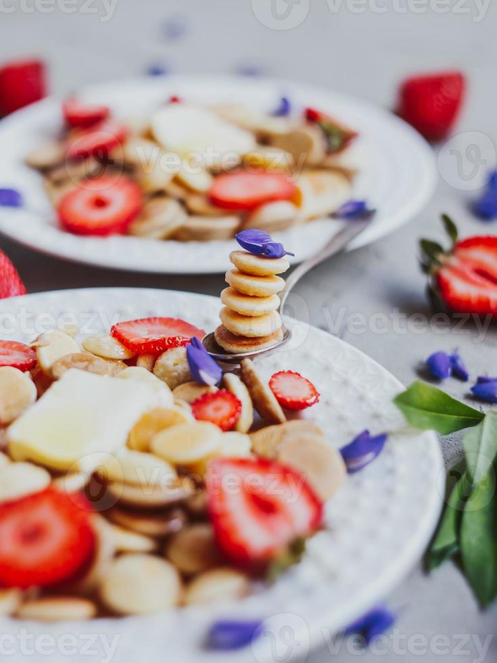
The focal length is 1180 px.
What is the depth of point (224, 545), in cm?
29.8
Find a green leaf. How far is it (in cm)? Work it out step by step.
Pixel: (450, 517)
Edge pixels: (436, 567), (463, 459)
Span in the image = sqrt((463 - 436)^2 + (567 - 459)^2) = 111 px
True span: about 3.2 cm
Depth = focal length * true span / span in the image = 1180 * 3.2 / 111 = 34.0 cm
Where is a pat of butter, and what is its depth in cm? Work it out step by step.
Pixel: (80, 420)
Edge pixels: (9, 450), (155, 389)
Span in the image = sqrt((155 - 9)^2 + (450 - 389)^2) = 158 px
True span: about 4.4 cm
Depth = focal length * true span / span in the image = 1180 * 4.4 / 158 = 32.9 cm
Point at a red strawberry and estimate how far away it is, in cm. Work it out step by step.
Pixel: (259, 508)
Edge pixels: (206, 484), (312, 532)
Span in the image = sqrt((312 - 206)^2 + (532 - 484)^2) = 116 px
True span: about 3.0 cm
Depth = focal length * true span / span in the image = 1180 * 3.0 / 116 = 30.5 cm
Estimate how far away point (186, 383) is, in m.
0.358
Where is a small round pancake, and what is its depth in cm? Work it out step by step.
Pixel: (245, 341)
Edge pixels: (216, 340), (281, 340)
Span in the image = 281 - 216 = 65 px
True span: about 2.1 cm
Depth = focal length * true span / span in the image = 1180 * 2.1 / 65 = 38.1 cm
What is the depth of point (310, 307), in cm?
45.9
